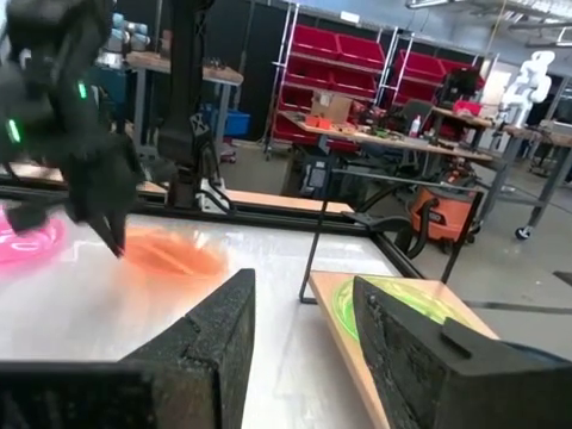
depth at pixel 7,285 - 0.4 m.
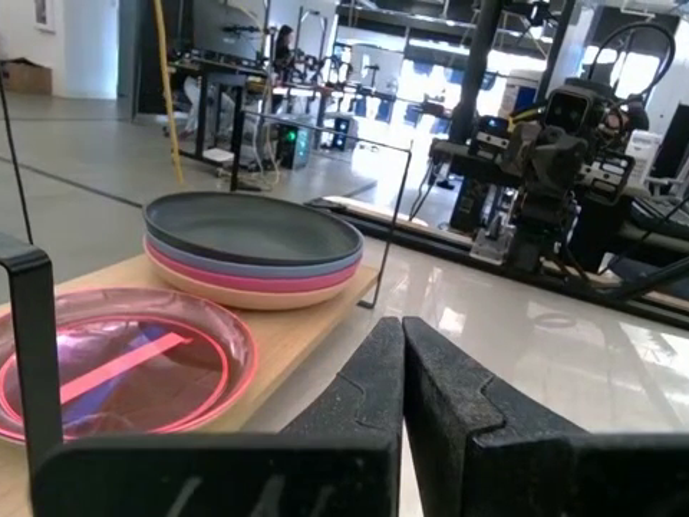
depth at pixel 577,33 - 1.0 m.
